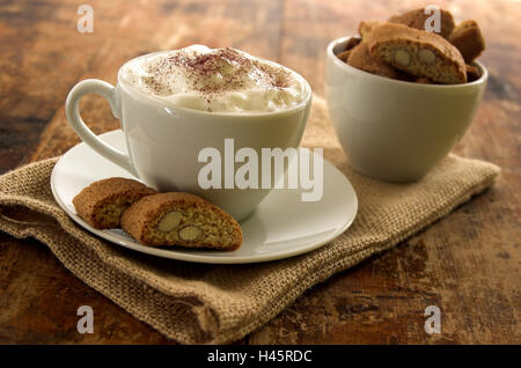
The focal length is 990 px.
I'd like the real length of the cappuccino, please. I need it in meters.
Answer:
0.093 m
Can the hand, opened 0.12 m, get around the white bowl?
Answer:
yes
Whats the length of the white cup @ (184, 139)
I need it in meters.
Answer:
0.113 m
how long the white saucer is, in meters?
Answer:
0.155 m
Quick question, how long is the cantuccini biscuit @ (181, 222), in meters?
Answer:
0.057 m
